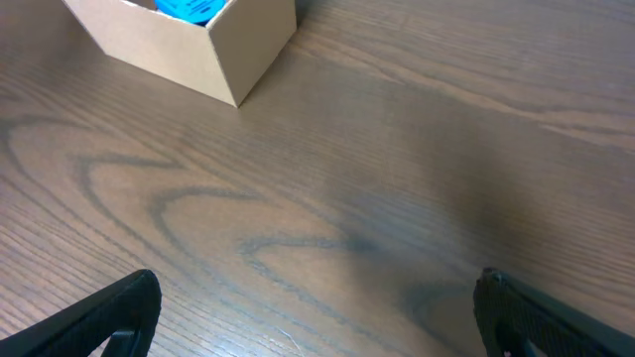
Before grasping the box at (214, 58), what lateral and vertical alignment move is needed? Answer: 8.7 centimeters to the left and 5.0 centimeters up to line up with the box.
Determine if the end effector, advanced 10 centimeters along its pointing direction, would still be short of the box. Answer: Yes
